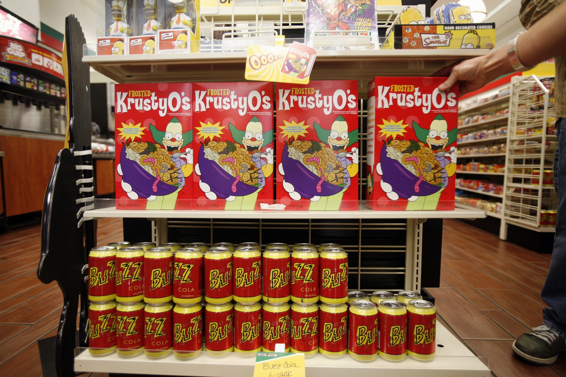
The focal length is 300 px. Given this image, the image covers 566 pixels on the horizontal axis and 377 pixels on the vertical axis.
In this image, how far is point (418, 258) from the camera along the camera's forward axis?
1.36 metres

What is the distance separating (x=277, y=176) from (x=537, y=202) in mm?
3661

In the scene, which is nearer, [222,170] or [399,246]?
[222,170]

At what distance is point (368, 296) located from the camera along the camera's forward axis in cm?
114

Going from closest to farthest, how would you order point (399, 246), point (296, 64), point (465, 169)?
point (296, 64) < point (399, 246) < point (465, 169)

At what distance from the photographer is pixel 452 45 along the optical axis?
1018 mm

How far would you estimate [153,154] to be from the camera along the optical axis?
107 cm

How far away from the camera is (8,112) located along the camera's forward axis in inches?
162

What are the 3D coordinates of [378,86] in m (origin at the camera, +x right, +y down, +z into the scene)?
(0.33, -0.36, 1.04)

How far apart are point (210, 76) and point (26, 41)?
473 centimetres

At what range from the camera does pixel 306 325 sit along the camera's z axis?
3.28 feet

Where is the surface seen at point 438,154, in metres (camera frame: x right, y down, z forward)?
(0.55, -0.12, 1.04)

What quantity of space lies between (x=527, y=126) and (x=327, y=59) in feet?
11.2

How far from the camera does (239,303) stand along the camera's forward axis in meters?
1.03

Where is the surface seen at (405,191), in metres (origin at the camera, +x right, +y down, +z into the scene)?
(0.43, 0.01, 1.04)

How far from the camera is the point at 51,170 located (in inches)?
174

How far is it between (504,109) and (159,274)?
5273mm

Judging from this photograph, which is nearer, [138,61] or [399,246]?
[138,61]

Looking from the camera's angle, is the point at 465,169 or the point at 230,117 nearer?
the point at 230,117

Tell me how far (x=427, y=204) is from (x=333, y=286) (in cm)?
44

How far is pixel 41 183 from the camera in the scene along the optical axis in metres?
3.98

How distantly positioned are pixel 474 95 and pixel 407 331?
6169mm

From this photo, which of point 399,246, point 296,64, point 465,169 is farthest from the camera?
point 465,169
